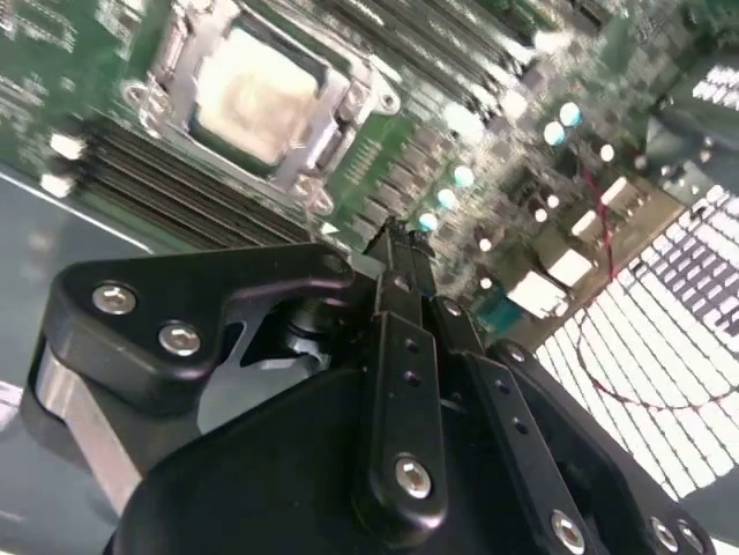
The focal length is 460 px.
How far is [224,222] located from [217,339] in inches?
6.34

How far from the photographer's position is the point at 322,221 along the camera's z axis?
0.732 feet

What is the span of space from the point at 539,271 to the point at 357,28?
129mm

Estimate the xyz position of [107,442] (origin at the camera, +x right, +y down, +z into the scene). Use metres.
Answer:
(-0.037, 0.024, 0.064)

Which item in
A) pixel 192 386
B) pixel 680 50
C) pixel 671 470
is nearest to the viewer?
pixel 192 386

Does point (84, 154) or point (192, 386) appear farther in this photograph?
point (84, 154)

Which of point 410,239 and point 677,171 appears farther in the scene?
point 677,171

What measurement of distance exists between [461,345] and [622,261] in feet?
0.40

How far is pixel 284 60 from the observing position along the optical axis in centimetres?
17.9

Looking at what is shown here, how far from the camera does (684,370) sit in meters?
0.15

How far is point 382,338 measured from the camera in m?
0.09

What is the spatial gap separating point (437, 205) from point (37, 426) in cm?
17.5

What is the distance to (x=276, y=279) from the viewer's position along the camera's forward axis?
95 millimetres

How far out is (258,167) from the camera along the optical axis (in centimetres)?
20.5

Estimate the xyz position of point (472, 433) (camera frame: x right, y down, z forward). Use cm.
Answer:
(2.0, 2.9, 8.6)

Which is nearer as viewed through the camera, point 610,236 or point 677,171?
point 677,171

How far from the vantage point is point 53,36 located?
184mm

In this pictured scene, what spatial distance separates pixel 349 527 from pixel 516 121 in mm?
182

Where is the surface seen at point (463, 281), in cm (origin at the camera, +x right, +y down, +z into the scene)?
(5.0, 0.3, 23.9)

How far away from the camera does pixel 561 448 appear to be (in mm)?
98

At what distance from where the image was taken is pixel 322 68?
0.599 feet

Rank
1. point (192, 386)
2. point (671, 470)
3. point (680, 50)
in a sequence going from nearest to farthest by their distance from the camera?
point (192, 386)
point (671, 470)
point (680, 50)

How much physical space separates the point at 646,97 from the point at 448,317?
147mm
